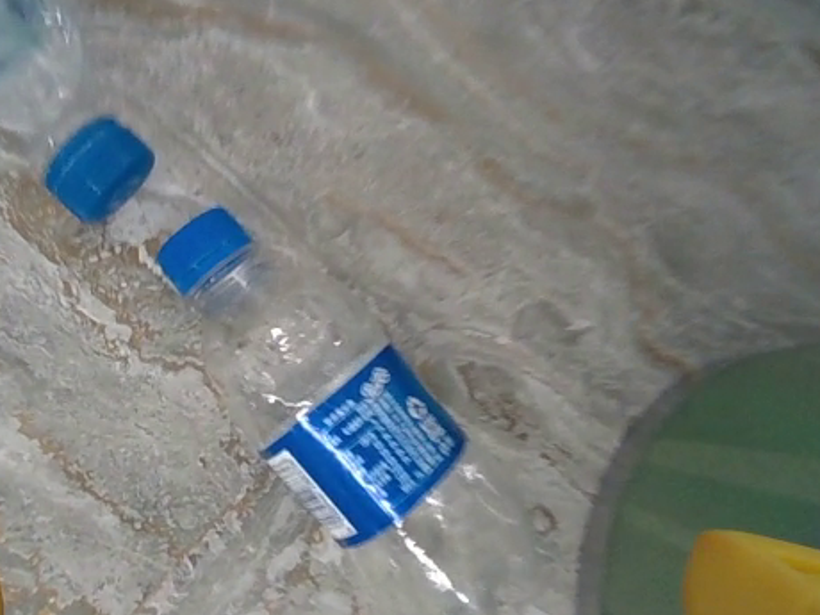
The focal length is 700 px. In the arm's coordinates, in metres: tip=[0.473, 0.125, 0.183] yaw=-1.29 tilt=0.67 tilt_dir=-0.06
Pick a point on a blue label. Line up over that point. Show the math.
Blue label: at (360, 450)
Spot straight below the gripper: (224, 489)
Offset right in the picture ≈ 0.034 m
Offset up in the picture ≈ 0.014 m
Picture right, in the arm's axes = (cos(yaw), sin(yaw)) = (cos(-1.29), sin(-1.29)) = (0.277, -0.961)
Picture up, in the arm's axes = (-sin(yaw), cos(yaw)) = (0.961, 0.277)
Move = offset right × picture right + offset up × picture up = 0.034 × (0.277, -0.961) + 0.014 × (0.961, 0.277) = (0.023, -0.029) m
Goal = tip + move = (0.473, 0.125) + (0.023, -0.029) = (0.496, 0.096) m
Length of the move = √(0.023² + (-0.029)²) = 0.037 m
Already lined up (within 0.02 m)? 0.037 ≥ 0.02, so no
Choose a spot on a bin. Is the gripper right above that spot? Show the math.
Bin: at (762, 503)
Spot straight below the gripper: (224, 489)
Offset right in the picture ≈ 0.156 m
Offset up in the picture ≈ -0.004 m
Picture right, in the arm's axes = (cos(yaw), sin(yaw)) = (cos(-1.29), sin(-1.29)) = (0.277, -0.961)
Picture up, in the arm's axes = (-sin(yaw), cos(yaw)) = (0.961, 0.277)
Move = offset right × picture right + offset up × picture up = 0.156 × (0.277, -0.961) + (-0.004) × (0.961, 0.277) = (0.039, -0.151) m
Goal = tip + move = (0.473, 0.125) + (0.039, -0.151) = (0.512, -0.026) m
Length of the move = √(0.039² + (-0.151)²) = 0.156 m
Lined up (within 0.02 m)? 0.156 ≥ 0.02, so no
